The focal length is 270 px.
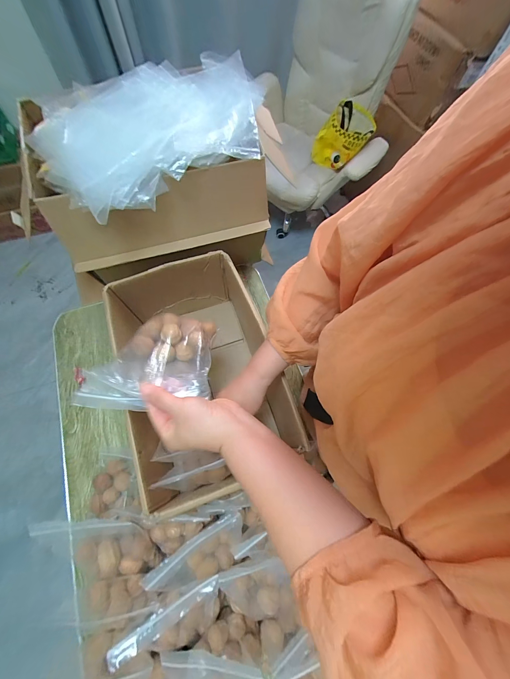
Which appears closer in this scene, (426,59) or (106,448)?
(106,448)

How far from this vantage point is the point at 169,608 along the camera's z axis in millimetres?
349

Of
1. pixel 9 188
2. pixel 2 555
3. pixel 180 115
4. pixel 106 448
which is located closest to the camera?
pixel 180 115

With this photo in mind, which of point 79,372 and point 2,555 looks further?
point 2,555

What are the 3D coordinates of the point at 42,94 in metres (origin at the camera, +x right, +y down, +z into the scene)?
(-0.901, -1.042, 1.129)

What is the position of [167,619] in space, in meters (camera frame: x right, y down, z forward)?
(-0.112, 0.358, 0.341)

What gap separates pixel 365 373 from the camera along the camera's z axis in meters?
0.229

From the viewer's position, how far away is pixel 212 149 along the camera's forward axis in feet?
1.447

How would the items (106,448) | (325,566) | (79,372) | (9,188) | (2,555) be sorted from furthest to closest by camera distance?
(9,188) → (2,555) → (79,372) → (106,448) → (325,566)

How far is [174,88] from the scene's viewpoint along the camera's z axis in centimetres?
47.2

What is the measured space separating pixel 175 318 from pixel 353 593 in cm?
38.1

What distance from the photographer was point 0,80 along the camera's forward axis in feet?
3.579

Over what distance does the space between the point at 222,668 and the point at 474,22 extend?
1.840 m

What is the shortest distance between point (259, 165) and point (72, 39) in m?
1.093

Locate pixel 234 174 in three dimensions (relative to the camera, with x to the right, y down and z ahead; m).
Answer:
(-0.039, -0.309, 0.498)

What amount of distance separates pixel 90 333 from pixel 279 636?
0.676 meters

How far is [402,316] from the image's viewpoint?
19.8 cm

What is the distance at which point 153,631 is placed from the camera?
0.333 meters

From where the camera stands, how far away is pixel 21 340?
129.5 centimetres

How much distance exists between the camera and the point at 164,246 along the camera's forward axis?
0.519 meters

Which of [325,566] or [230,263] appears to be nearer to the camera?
[325,566]

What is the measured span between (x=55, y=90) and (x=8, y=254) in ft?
2.601

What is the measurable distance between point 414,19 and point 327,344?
1496 millimetres
